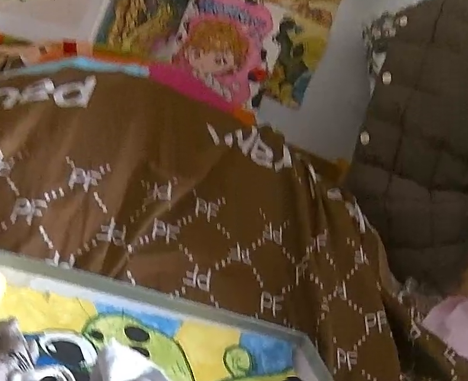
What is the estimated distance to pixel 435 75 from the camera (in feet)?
2.695

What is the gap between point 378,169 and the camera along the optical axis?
877 mm

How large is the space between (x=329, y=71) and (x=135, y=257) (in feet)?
2.848

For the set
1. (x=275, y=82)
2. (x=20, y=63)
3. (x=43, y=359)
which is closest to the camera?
(x=43, y=359)

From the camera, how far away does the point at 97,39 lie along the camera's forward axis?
0.976 metres

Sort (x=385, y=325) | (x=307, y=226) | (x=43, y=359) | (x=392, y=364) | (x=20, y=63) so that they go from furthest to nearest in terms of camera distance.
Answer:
(x=20, y=63)
(x=307, y=226)
(x=385, y=325)
(x=392, y=364)
(x=43, y=359)

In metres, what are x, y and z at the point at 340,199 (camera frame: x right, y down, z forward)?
(0.180, 0.010, 0.738)

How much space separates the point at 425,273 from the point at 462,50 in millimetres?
451

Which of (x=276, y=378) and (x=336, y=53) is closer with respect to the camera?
(x=276, y=378)

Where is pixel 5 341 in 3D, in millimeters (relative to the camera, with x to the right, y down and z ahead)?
(-149, 95, 249)

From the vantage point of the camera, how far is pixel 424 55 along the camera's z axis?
84.0cm

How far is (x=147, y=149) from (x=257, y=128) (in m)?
0.227

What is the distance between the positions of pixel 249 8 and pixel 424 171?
22.34 inches

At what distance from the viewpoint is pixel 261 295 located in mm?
535

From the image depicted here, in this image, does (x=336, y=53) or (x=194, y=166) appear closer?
(x=194, y=166)

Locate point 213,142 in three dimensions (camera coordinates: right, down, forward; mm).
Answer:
(-28, -71, 651)

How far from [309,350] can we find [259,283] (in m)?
0.112

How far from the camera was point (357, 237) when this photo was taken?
26.14 inches

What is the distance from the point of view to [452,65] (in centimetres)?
79.8

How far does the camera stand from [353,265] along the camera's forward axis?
61.8 centimetres

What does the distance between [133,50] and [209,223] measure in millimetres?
615

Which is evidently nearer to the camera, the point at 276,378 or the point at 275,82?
the point at 276,378

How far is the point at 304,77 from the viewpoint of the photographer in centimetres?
113.9
